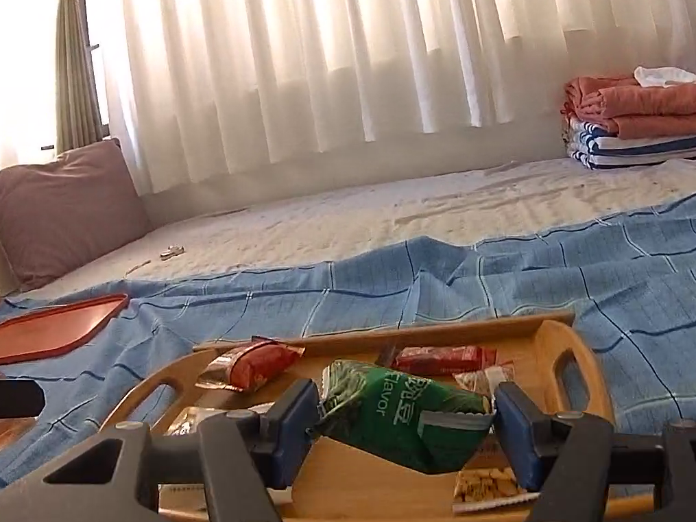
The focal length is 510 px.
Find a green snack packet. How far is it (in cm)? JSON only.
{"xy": [406, 413], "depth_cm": 13.2}
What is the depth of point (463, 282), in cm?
58.2
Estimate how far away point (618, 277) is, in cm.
50.7
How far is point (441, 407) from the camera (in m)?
0.132
